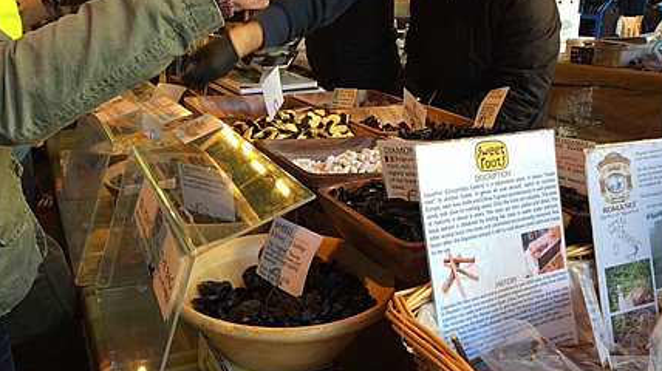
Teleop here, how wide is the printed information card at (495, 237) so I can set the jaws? 18.7 cm.
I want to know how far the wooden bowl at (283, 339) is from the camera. 137.6 cm.
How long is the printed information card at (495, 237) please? 27.5 cm.
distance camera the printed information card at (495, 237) 132.3 cm.
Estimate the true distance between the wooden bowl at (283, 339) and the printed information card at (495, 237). 33.3 cm.
